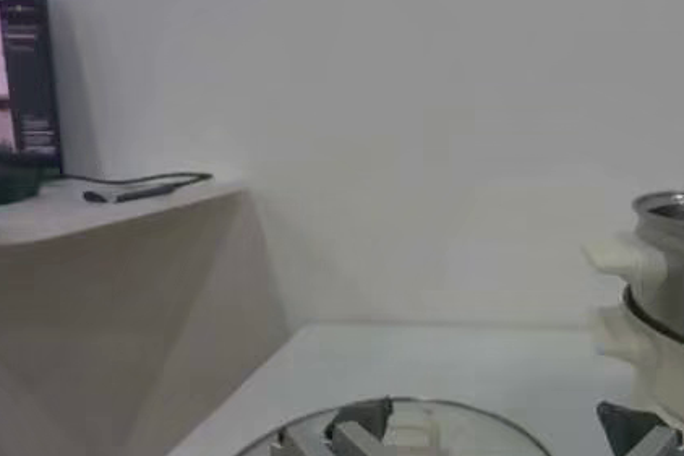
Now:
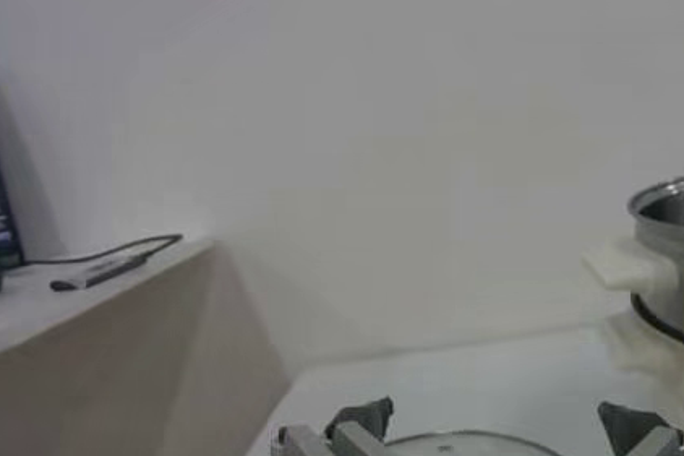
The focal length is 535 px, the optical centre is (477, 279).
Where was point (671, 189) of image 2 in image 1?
[680, 198]
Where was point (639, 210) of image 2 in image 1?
[643, 209]
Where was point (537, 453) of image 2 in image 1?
[516, 435]
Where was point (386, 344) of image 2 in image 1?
[389, 314]
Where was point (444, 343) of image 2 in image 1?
[445, 321]
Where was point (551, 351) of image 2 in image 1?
[547, 345]
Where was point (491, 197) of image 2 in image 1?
[513, 186]
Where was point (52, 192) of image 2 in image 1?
[99, 115]
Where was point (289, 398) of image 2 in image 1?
[285, 350]
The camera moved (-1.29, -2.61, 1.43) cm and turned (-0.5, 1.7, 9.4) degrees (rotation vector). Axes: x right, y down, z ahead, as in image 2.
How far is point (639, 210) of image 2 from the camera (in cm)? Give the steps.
Same point in image 1: (643, 209)
Lens distortion: small
Without the rotation = (643, 209) rotated by (0.5, -1.7, -9.4) degrees = (612, 180)
Parallax in y = 180 - 210 = -30 px
Pixels from centre = 180 - 279 = -99 px
Depth = (focal length * move down - pixels from centre * move ahead) / parallax = (535 * (-2.61) - (-99) * 1.43) / (-30) = (-1396.35 - (-141.57)) / (-30) = -1254.78 / (-30) = 41.8 cm
